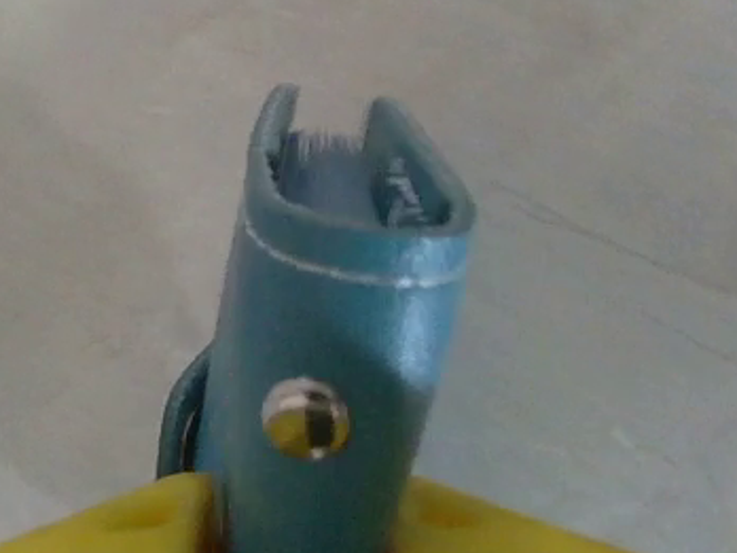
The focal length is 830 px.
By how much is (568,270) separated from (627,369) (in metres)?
0.02

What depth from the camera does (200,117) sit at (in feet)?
0.52

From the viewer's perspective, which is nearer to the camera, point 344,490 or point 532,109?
point 344,490

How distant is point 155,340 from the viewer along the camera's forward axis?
0.16 metres

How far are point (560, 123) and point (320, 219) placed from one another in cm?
9.3

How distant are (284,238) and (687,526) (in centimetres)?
10.9

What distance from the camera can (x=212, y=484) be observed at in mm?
88

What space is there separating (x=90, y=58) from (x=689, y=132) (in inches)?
4.49

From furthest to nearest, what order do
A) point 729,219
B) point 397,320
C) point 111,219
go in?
point 111,219 → point 729,219 → point 397,320

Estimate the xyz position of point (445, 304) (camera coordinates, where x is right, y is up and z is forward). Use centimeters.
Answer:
(0.6, -0.2, 6.5)

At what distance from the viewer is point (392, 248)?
0.199 feet

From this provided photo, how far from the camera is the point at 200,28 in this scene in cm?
15.8

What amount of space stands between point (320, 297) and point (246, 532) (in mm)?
24

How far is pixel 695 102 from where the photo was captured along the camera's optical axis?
5.49 inches

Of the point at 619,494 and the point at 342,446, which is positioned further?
the point at 619,494

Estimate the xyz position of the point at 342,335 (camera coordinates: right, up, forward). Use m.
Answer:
(-0.002, -0.004, 0.063)

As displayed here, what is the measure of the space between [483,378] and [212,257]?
0.06 meters

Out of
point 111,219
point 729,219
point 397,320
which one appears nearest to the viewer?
point 397,320

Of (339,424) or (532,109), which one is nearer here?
(339,424)

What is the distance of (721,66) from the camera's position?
0.14 m

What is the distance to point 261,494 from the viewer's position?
71 millimetres

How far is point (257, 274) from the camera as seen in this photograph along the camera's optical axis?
65 millimetres

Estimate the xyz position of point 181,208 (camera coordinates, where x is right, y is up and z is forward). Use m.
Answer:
(-0.037, 0.013, 0.161)
